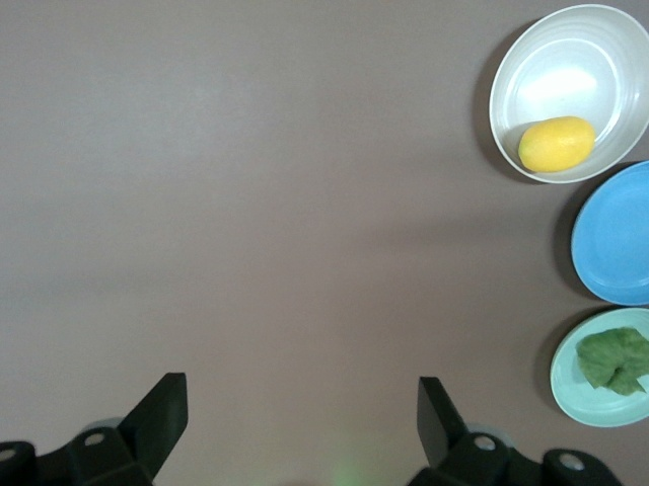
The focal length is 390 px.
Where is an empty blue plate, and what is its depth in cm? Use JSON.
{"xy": [619, 238], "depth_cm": 52.4}
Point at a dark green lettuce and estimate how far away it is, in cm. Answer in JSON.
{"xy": [614, 358], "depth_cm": 55.8}
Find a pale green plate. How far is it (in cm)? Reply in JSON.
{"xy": [598, 406], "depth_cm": 59.8}
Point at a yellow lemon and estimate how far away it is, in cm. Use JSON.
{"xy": [557, 142], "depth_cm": 43.7}
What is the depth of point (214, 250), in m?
0.536
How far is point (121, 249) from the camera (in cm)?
53.4
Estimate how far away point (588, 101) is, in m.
0.478
